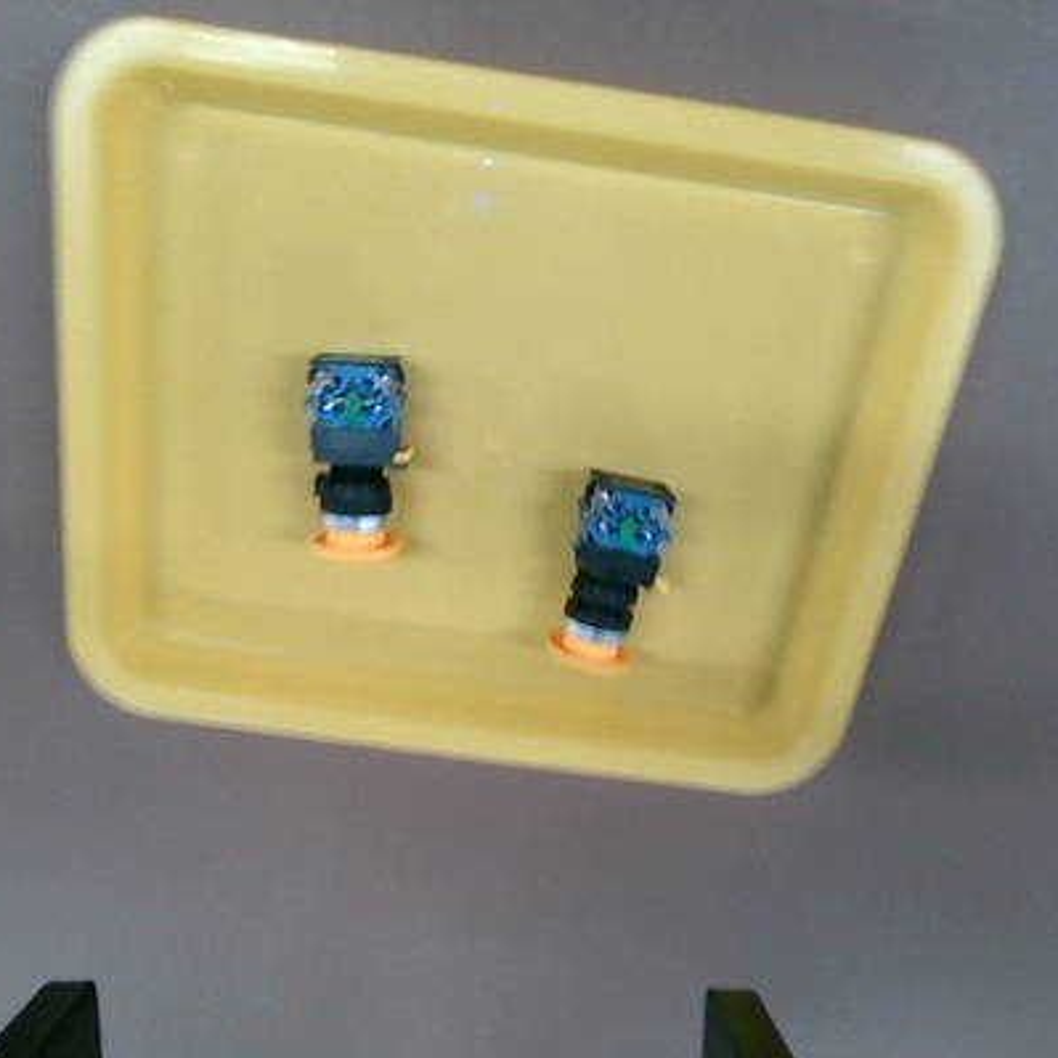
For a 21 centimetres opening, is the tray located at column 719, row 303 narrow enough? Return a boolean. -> False
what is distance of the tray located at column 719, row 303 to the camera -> I'd say 40.4 centimetres.
